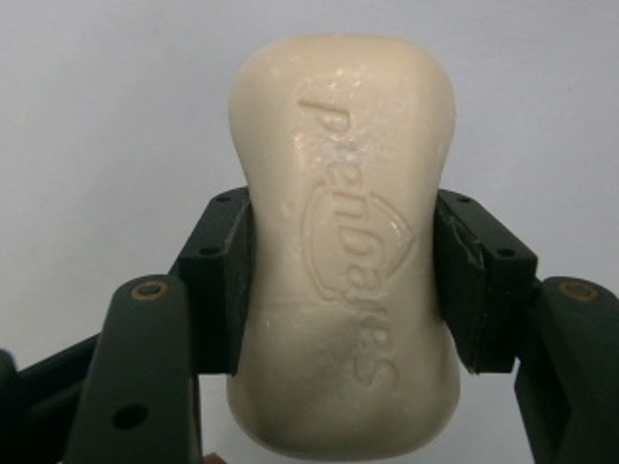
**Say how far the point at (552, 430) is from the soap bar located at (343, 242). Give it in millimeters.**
50 mm

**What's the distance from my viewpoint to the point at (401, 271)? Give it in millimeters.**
91 mm

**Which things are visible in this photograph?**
A cream-coloured soap bar, a dark two-jawed gripper and a plain pale surface are visible.

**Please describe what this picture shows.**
A cream-coloured bar with a narrowed middle and embossed lettering, which appears to be soap, is held between the two dark jaws of a gripper against a plain pale background.

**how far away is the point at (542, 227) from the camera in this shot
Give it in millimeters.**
187 mm

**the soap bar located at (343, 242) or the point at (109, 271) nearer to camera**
The soap bar located at (343, 242)

